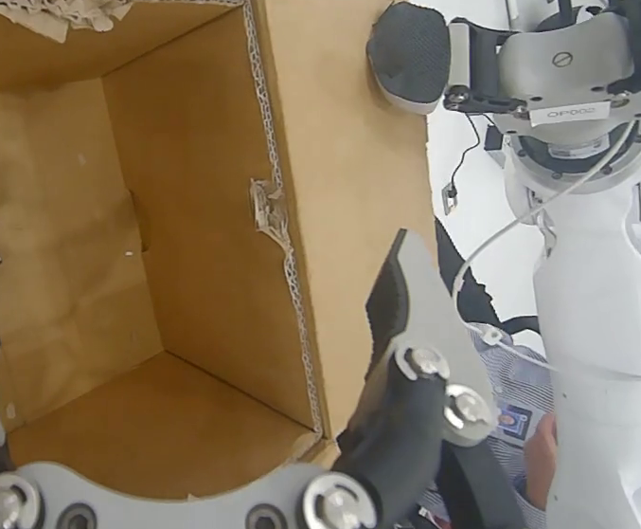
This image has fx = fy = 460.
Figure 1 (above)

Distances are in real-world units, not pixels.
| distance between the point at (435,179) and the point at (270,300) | 76 inches |
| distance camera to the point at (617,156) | 12 inches |
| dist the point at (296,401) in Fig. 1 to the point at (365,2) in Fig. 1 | 9 inches |
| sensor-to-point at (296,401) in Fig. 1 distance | 11 inches |
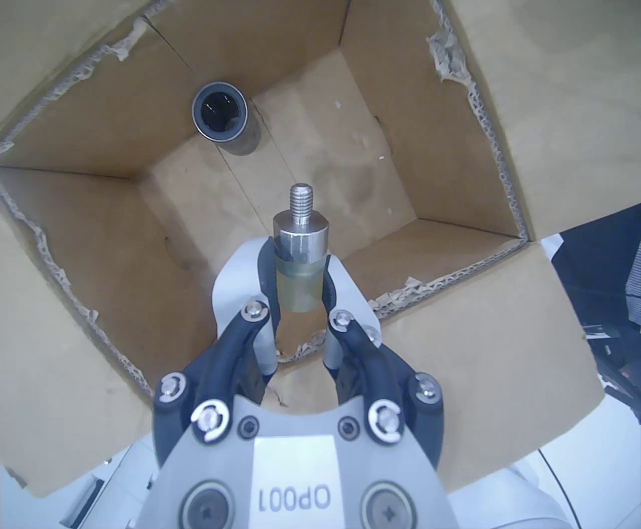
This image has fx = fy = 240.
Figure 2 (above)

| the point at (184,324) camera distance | 10 inches |
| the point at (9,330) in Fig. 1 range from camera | 10 inches |
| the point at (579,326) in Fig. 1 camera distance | 15 inches |
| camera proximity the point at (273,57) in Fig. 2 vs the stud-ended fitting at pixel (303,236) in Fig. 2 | the stud-ended fitting at pixel (303,236) in Fig. 2 |
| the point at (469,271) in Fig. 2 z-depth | 6 inches |
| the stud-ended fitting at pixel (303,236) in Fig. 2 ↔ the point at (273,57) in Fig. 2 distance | 8 inches |
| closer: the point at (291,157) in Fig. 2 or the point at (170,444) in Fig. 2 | the point at (170,444) in Fig. 2 |
